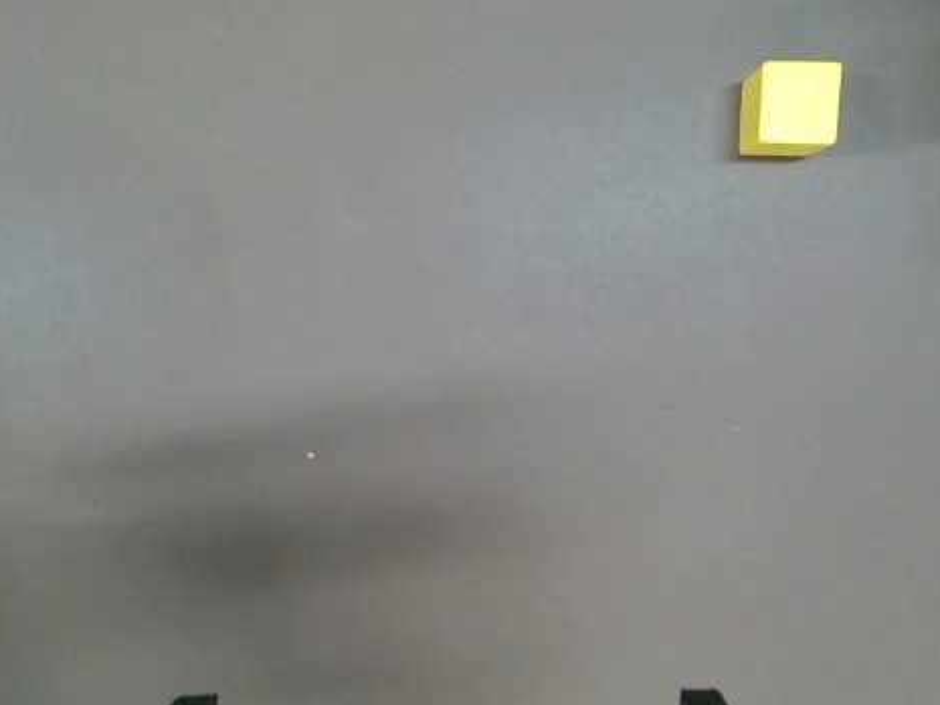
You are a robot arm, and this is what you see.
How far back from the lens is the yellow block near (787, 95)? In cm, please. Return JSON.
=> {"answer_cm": 48.6}
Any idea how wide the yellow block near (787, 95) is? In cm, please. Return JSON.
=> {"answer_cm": 5.8}
